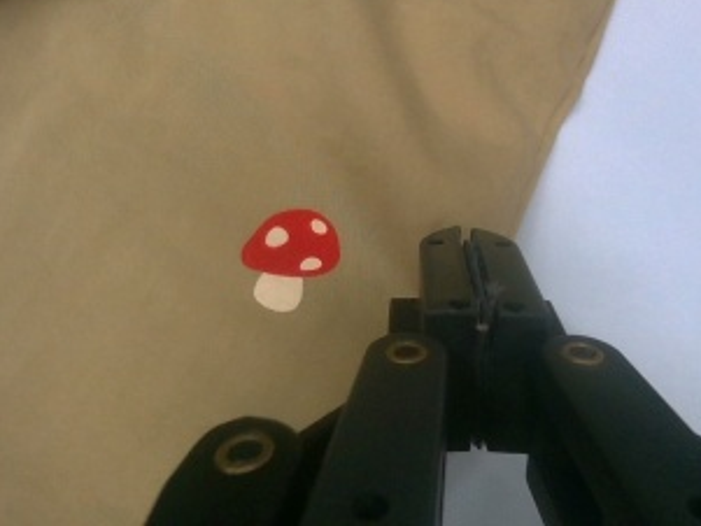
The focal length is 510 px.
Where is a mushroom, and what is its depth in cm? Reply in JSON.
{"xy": [292, 245], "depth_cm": 13.6}
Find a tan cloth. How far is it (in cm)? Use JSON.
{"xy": [161, 103], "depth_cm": 14.8}
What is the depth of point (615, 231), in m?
0.15
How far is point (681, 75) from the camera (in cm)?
17.8
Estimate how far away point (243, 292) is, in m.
0.13
